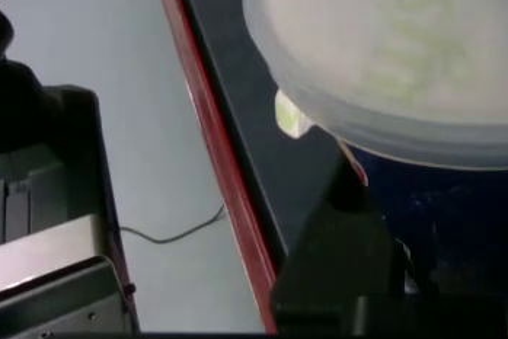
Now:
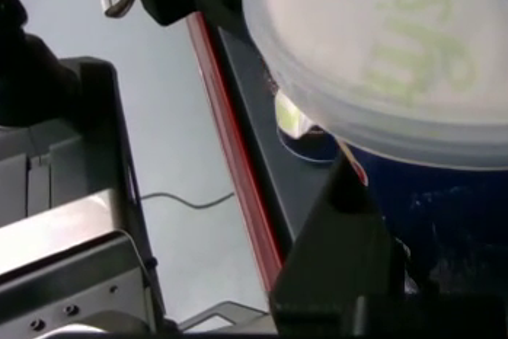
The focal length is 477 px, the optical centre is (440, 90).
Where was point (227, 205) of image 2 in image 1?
[200, 236]
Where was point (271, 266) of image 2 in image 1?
[264, 280]
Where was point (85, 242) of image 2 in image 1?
[64, 267]
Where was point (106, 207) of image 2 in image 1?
[88, 232]
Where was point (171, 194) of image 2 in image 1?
[134, 230]
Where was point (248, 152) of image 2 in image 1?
[241, 173]
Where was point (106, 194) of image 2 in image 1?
[88, 219]
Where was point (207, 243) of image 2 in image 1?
[172, 278]
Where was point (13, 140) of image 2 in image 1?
out of view
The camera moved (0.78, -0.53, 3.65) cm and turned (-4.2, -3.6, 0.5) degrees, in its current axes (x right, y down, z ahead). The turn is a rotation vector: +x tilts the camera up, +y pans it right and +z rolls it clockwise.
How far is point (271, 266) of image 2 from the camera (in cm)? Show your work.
In image 1: (264, 280)
Lens distortion: small
With the camera's turn undone = (264, 280) rotated by (4.2, 3.6, -0.5) degrees = (303, 238)
Shift in x = 303 - 271 = 32 px
Pixels from centre = 303 - 440 = -137 px
Depth = (focal length * move right - pixels from centre * move ahead) / shift = (477 * 0.78 - (-137) * 3.65) / 32 = (372.06 - (-500.05)) / 32 = 872.11 / 32 = 27.3 cm
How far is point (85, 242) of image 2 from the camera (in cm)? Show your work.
In image 1: (64, 267)
Lens distortion: too large to triangulate
Estimated depth ~ 44.0 cm
